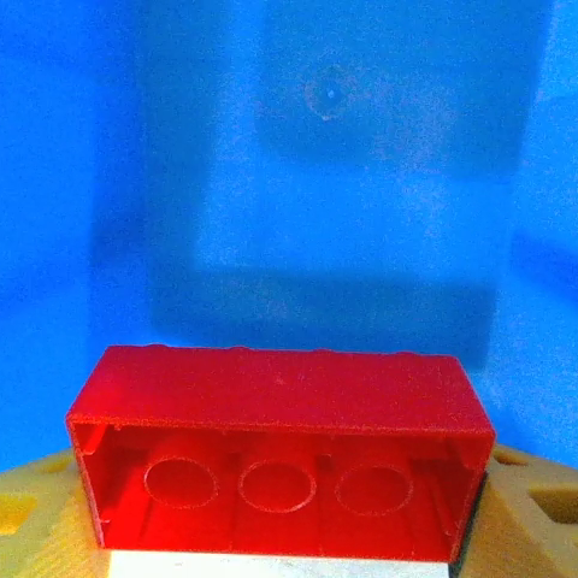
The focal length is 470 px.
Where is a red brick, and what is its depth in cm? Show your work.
Position in the image: (279, 438)
Edges: (73, 443), (488, 460)
Size in pixels = sqrt((488 - 73)^2 + (460 - 443)^2) = 415 px
Physical size: about 6.1 cm
Depth = focal length * physical size / size in pixels = 470 * 6.1 / 415 = 6.9 cm
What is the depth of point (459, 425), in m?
0.065
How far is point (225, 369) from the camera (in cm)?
7.8
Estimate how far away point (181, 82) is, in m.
0.154
